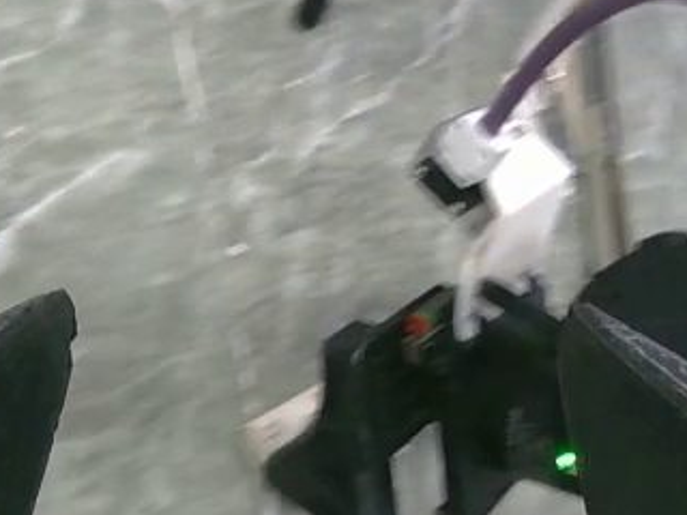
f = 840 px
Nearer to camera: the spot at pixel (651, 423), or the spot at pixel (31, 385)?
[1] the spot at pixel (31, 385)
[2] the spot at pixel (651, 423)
[2]
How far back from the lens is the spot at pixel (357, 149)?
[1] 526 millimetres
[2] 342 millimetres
[1]
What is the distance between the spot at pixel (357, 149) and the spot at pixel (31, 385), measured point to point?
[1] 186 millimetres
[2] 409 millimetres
[2]
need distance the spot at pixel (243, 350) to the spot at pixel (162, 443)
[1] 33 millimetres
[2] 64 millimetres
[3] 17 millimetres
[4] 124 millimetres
[2]
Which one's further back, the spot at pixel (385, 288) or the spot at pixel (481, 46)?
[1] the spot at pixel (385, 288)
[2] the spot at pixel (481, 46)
[2]
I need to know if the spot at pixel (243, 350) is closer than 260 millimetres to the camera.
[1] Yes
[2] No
[2]
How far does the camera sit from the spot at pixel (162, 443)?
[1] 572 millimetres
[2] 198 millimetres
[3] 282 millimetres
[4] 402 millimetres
[4]
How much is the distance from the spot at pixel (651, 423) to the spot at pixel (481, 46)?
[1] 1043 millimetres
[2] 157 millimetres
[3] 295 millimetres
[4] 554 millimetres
[4]
